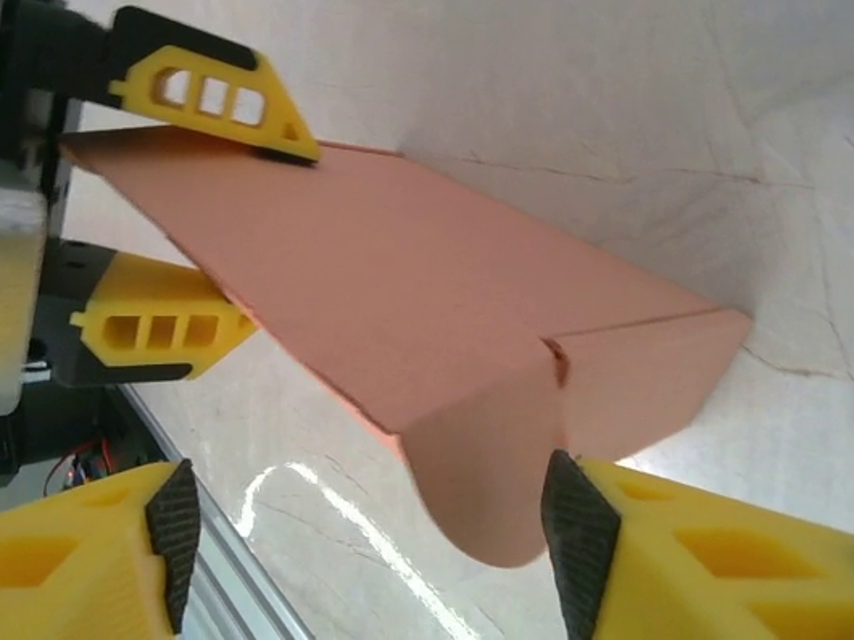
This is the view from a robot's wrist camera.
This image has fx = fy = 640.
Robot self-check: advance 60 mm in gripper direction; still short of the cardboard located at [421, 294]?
no
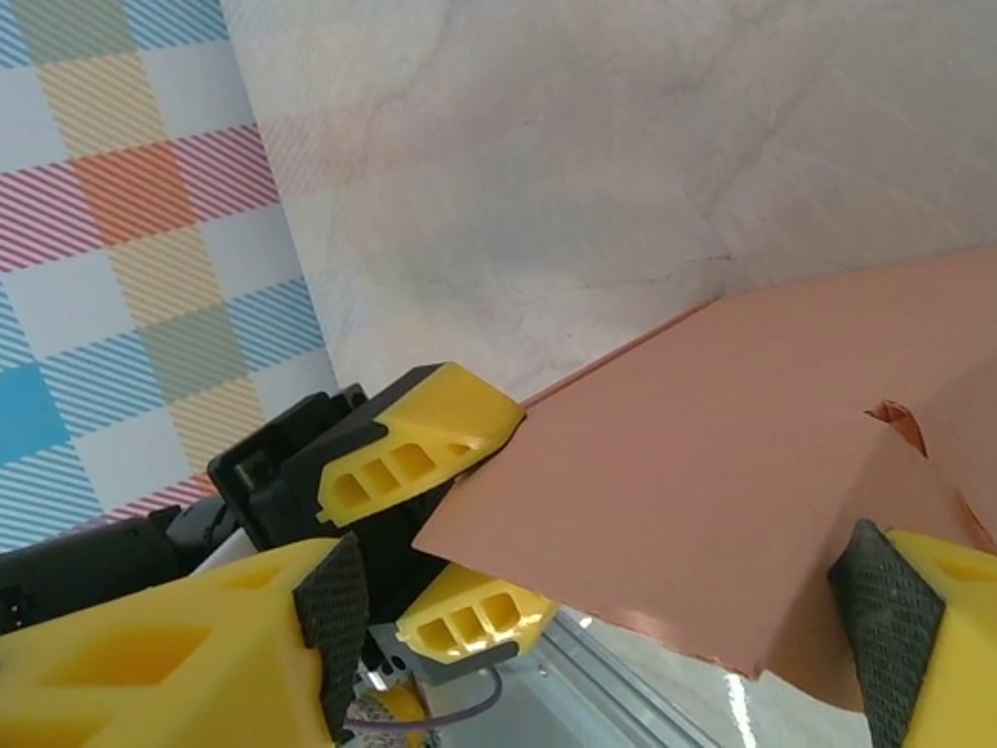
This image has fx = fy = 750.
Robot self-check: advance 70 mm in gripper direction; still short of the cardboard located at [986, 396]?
no
